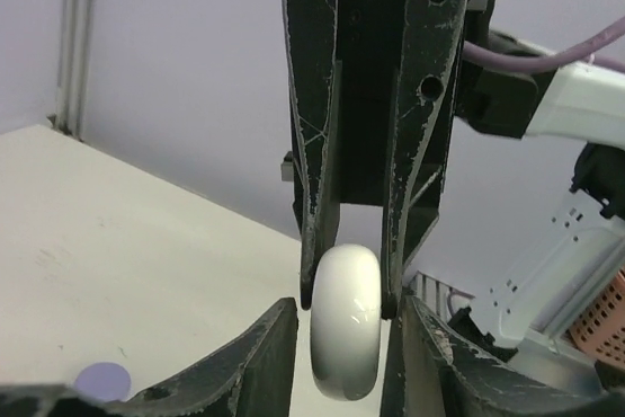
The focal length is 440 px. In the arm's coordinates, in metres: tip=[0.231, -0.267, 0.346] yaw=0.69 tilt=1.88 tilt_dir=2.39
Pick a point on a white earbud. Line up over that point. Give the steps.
White earbud: pixel (346, 287)
Spot straight below the gripper: (347, 303)
Error right in the image ≈ -0.007 m
Error up in the image ≈ -0.018 m, ignoring height (the point only appears above the landing spot because of the viewpoint)
Image right, in the arm's axes = (cos(yaw), sin(yaw)) = (cos(0.69), sin(0.69)) = (0.771, 0.637)
Image up, in the arm's axes = (-sin(yaw), cos(yaw)) = (-0.637, 0.771)
Move = error right · image right + error up · image up = -0.007 · (0.771, 0.637) + (-0.018) · (-0.637, 0.771) = (0.006, -0.018) m
Goal = tip + move = (0.231, -0.267) + (0.006, -0.018) = (0.237, -0.285) m
Distance to move = √(0.006² + (-0.018)²) = 0.019 m
Already lined up (within 0.02 m)? 0.019 < 0.02, so yes
